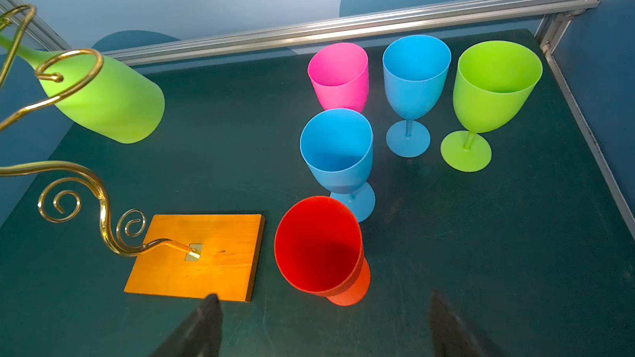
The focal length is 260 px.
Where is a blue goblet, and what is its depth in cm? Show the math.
Position in the image: (417, 58)
Edge pixels: (393, 151), (423, 34)
Apparent size = sqrt((423 - 393)^2 + (151 - 34)^2) = 121 px
Physical size: about 18.2 cm
Depth = focal length * physical size / apparent size = 260 * 18.2 / 121 = 39.1 cm
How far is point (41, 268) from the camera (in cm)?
49.6
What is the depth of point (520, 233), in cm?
35.7
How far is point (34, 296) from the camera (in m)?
0.467
